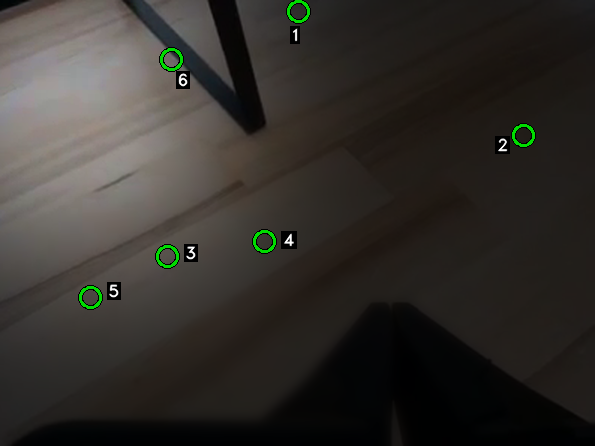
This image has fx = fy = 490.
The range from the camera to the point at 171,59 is 304 millimeters.
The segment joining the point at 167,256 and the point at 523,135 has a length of 177 millimeters.
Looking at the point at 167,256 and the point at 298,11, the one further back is the point at 298,11.
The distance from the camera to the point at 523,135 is 230 millimeters.
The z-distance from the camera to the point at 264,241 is 214 millimeters.
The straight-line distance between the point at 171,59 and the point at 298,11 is 86 millimeters.
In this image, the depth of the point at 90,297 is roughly 210 millimeters.
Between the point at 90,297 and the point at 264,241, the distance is 75 millimeters.
